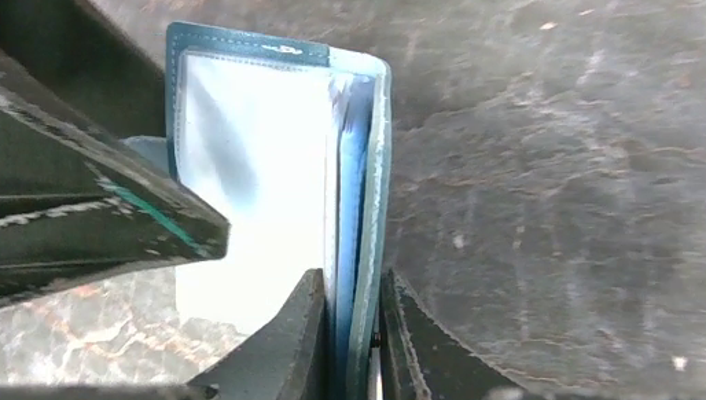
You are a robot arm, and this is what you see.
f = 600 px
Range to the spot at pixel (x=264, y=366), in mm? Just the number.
86
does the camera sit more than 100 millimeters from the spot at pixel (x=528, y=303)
Yep
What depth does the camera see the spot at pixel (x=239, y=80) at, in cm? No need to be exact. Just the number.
18
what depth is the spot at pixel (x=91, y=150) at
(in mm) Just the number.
144
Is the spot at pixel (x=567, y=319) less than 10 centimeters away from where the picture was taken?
Nope
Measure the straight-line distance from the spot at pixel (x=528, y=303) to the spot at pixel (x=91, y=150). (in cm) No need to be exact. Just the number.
13
